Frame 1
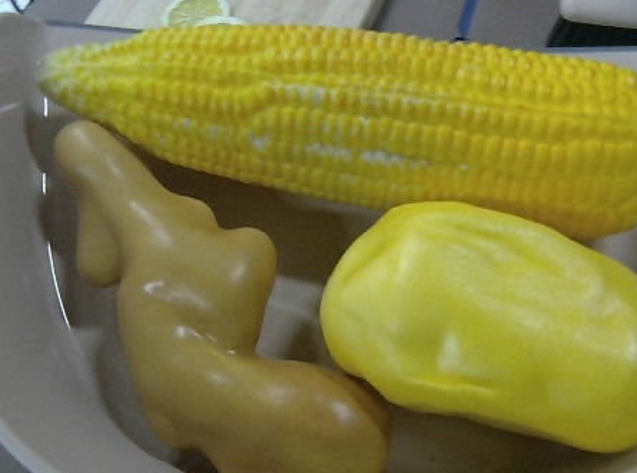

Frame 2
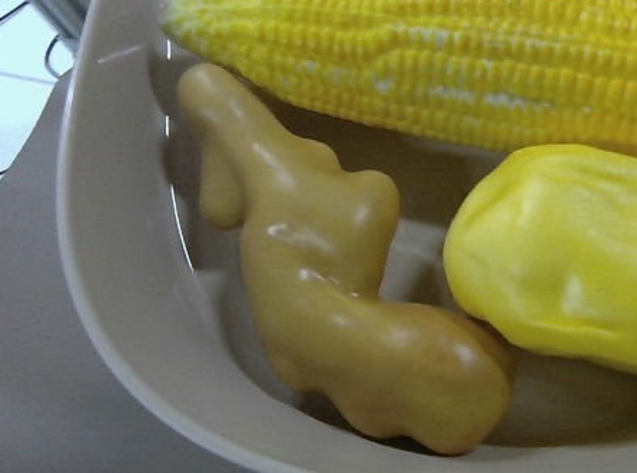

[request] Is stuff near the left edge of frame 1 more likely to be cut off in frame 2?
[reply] no
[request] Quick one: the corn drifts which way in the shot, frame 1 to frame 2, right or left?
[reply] right
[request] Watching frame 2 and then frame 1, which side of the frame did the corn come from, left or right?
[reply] right
